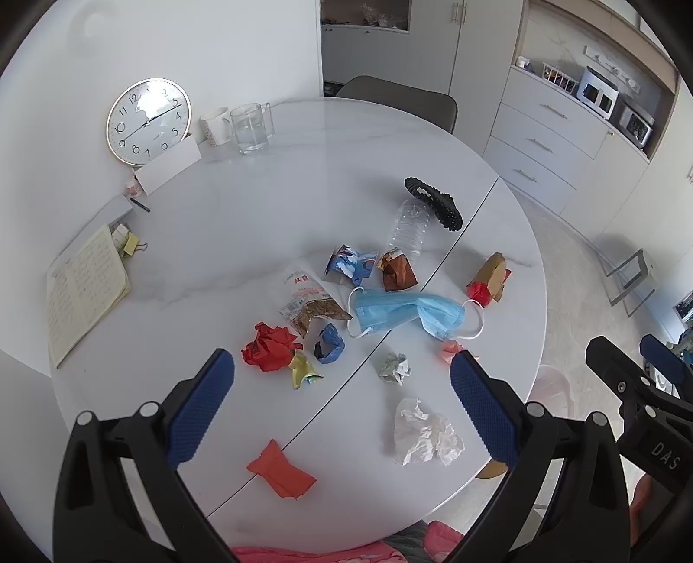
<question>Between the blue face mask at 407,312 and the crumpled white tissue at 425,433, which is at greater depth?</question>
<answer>The blue face mask.</answer>
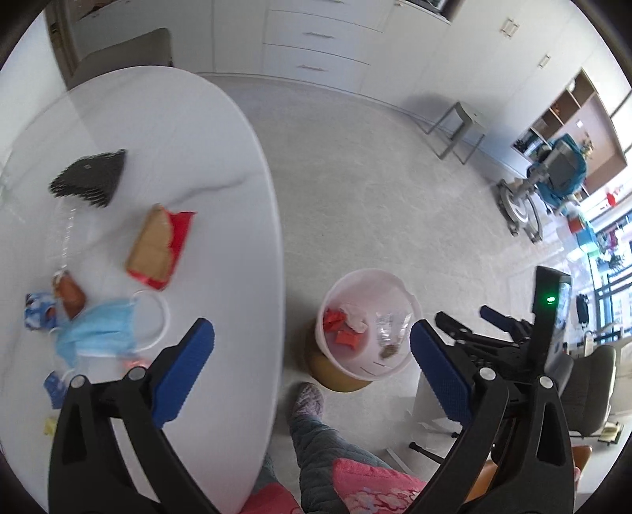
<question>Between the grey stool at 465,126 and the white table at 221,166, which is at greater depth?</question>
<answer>The grey stool.</answer>
